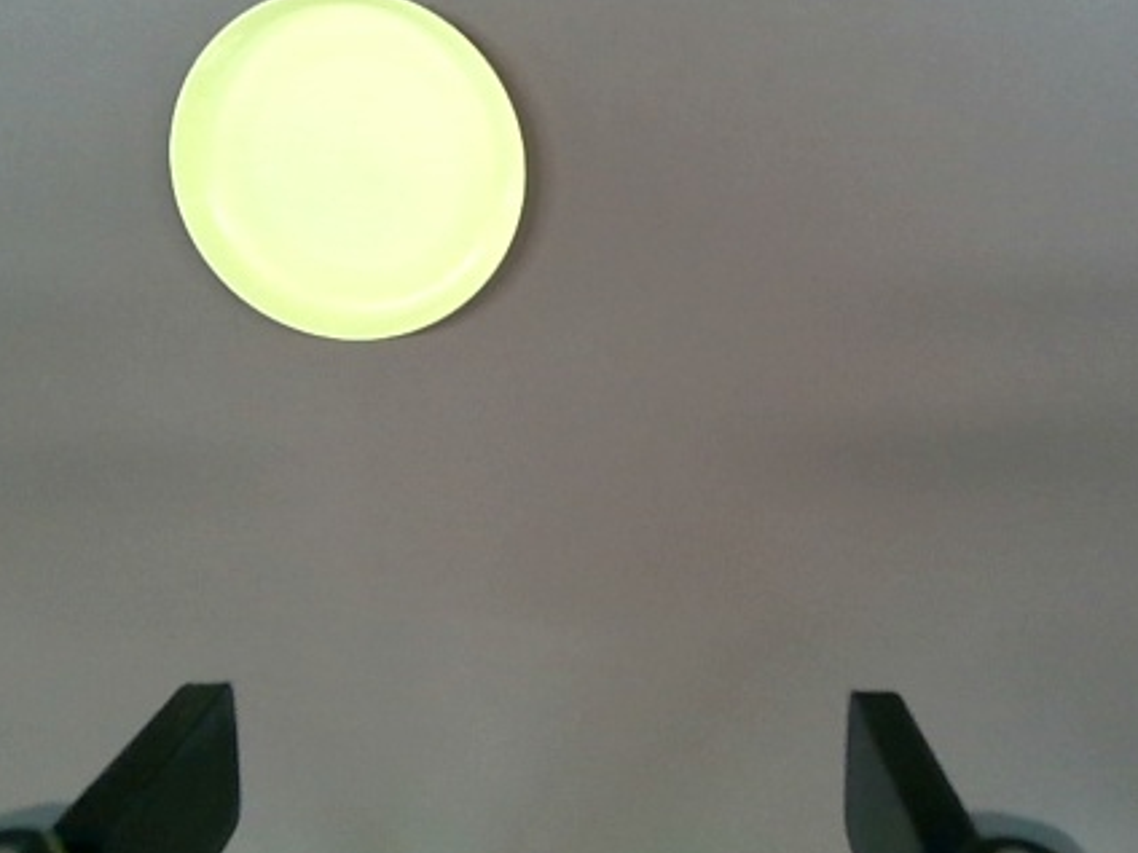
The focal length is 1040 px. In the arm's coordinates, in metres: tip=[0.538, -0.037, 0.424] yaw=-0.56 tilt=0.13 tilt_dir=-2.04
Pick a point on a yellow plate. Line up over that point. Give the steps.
Yellow plate: pixel (350, 148)
Going straight down, the gripper lands at: (584, 263)
Error right in the picture: about -0.124 m
Error up in the picture: about 0.065 m
Picture right, in the arm's axes = (cos(yaw), sin(yaw)) = (cos(-0.56), sin(-0.56)) = (0.847, -0.531)
Picture up, in the arm's axes = (-sin(yaw), cos(yaw)) = (0.531, 0.847)
Move = error right * picture right + error up * picture up = -0.124 * (0.847, -0.531) + 0.065 * (0.531, 0.847) = (-0.071, 0.121) m
Target = tip + move = (0.538, -0.037) + (-0.071, 0.121) = (0.467, 0.084) m
Length of the move = sqrt((-0.071)^2 + 0.121^2) = 0.140 m
Lined up before the move (within 0.02 m)? 0.140 >= 0.02, so no
